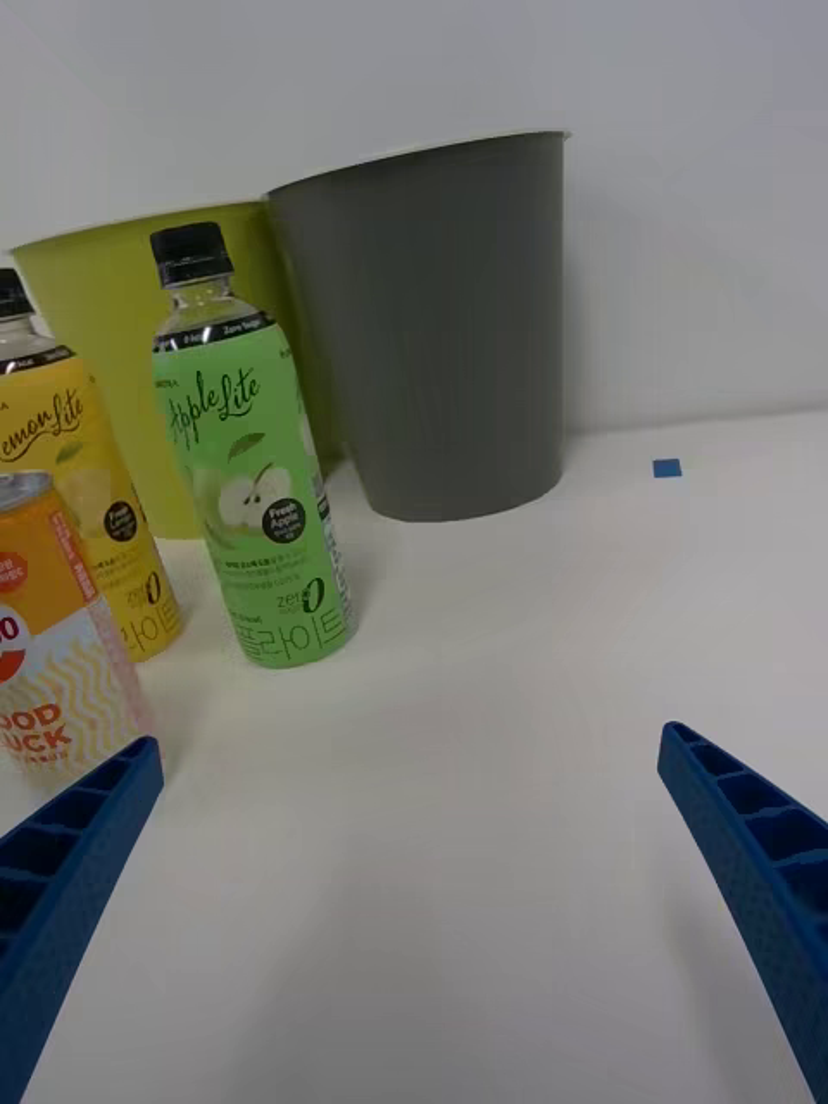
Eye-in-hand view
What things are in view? two bottles, a can, two bins, a small blue square, gripper fingers
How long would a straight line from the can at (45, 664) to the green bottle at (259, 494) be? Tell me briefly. About 113 millimetres apart.
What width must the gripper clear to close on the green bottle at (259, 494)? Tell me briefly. About 61 millimetres, judging by the image.
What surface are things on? a plain white surface
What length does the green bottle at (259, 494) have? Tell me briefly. Roughly 199 millimetres at its longest.
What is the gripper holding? nothing
